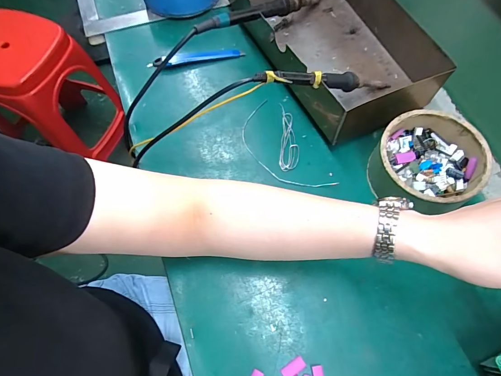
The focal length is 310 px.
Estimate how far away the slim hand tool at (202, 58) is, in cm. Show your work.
Edge pixels: (148, 65), (240, 51)
Real size across the line of sight ≈ 13.6 cm
Apparent size = √((240 - 148)² + (65 - 51)²) = 93 px
Distance = focal length × real size / apparent size = 310 × 13.6 / 93 = 45.3 cm
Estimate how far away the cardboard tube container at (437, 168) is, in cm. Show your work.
Edge pixels: (367, 162), (492, 162)
Real size across the line of sight ≈ 15.0 cm
Apparent size = 492 - 367 = 125 px
Distance = focal length × real size / apparent size = 310 × 15.0 / 125 = 37.2 cm
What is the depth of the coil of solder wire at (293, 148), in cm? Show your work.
Edge pixels: (265, 99), (326, 188)
Real size across the line of sight ≈ 14.0 cm
Apparent size = √((326 - 265)² + (188 - 99)²) = 108 px
Distance = focal length × real size / apparent size = 310 × 14.0 / 108 = 40.2 cm
